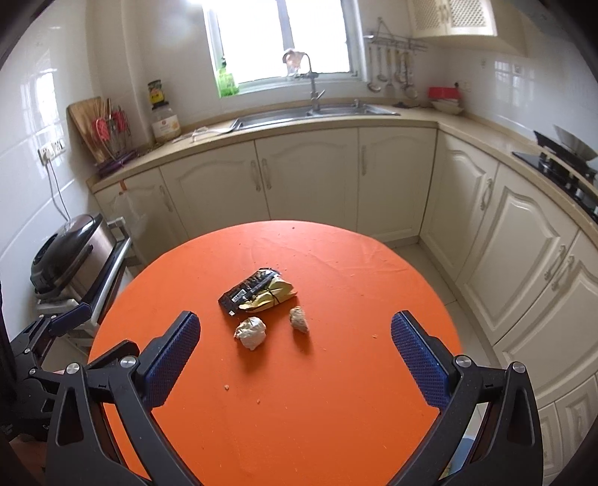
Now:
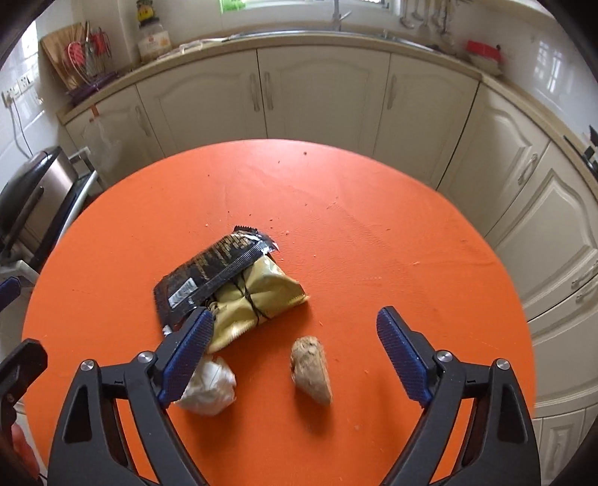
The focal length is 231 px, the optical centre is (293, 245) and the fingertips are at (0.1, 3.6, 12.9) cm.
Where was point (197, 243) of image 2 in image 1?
[242, 276]
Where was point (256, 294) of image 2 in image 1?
[273, 290]
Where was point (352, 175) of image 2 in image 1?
[319, 237]
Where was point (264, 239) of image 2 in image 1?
[275, 271]
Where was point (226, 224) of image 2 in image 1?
[254, 268]
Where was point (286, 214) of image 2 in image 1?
[284, 261]
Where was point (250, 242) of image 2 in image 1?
[269, 272]
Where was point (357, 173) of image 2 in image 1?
[322, 235]
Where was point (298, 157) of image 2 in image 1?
[289, 230]
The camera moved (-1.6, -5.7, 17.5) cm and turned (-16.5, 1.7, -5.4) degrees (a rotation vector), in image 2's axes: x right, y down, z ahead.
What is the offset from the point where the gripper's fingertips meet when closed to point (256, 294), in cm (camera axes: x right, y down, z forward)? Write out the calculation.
Match in image 1: (273, 290)
Lens distortion: small
With the camera's turn undone = (273, 290) rotated by (16.5, -1.7, 5.4) degrees = (265, 221)
Parallax in y = 221 - 294 = -73 px
Pixels from centre = 221 - 245 = -24 px
Depth = (focal length * move down - pixels from centre * move ahead) / parallax = (231 * (-5.7) - (-24) * 17.5) / (-73) = (-1316.7 - (-420)) / (-73) = -896.7 / (-73) = 12.3 cm
Right of the camera = (x - centre x) * depth / focal length = (256 - 293) * 12.3 / 231 = -2.0 cm
Down from the camera = (y - centre y) * depth / focal length = (294 - 245) * 12.3 / 231 = 2.6 cm
Offset = (right, down, depth) - fingertips = (-2.0, 2.6, 12.3) - (0.1, 3.6, 12.9) = (-2.1, -1.0, -0.6) cm
Between the fingers? maybe
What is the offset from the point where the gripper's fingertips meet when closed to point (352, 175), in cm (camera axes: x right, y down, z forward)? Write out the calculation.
Match in image 1: (319, 237)
Lens distortion: too large to triangulate
Estimated depth ~ 20.6 cm
Right of the camera ~ 5.6 cm
Down from the camera ~ -6.6 cm
Offset = (right, down, depth) - fingertips = (5.6, -6.6, 20.6) - (0.1, 3.6, 12.9) = (5.5, -10.2, 7.7) cm
Between the fingers? no
